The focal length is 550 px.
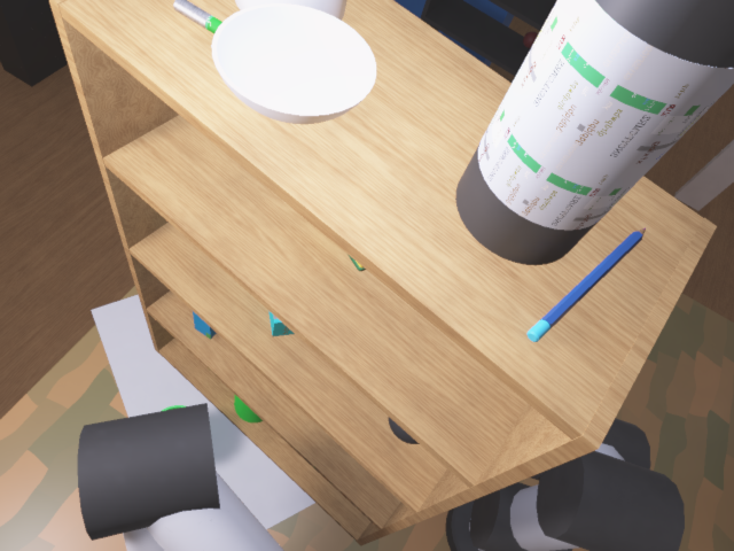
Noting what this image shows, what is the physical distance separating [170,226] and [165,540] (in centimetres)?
35.1

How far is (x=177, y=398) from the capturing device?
2.897 ft

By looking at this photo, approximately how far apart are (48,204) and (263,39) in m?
1.85

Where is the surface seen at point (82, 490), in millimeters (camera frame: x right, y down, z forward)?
(-232, 175, 445)

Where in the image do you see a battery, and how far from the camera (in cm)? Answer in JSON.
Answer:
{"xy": [197, 15], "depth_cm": 38.8}

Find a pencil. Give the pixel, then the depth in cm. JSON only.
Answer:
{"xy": [584, 287], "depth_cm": 34.0}

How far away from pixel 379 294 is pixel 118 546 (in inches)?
22.67

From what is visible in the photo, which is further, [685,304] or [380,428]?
[685,304]

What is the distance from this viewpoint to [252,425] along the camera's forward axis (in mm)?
877

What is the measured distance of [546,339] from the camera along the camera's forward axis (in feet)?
1.06

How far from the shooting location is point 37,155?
200.0 cm

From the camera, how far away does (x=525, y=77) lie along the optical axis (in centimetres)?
27.7

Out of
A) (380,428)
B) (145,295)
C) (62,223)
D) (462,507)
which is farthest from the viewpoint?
(62,223)

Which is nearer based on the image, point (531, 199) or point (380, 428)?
point (531, 199)

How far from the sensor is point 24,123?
2.06m

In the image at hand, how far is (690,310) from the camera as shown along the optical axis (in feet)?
3.97

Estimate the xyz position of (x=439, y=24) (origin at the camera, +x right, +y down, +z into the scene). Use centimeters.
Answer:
(26.1, -90.0, 196.5)

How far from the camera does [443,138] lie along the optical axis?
0.39 metres

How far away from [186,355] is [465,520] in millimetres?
519

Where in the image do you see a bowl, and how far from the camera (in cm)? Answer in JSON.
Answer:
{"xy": [294, 62], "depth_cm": 39.2}
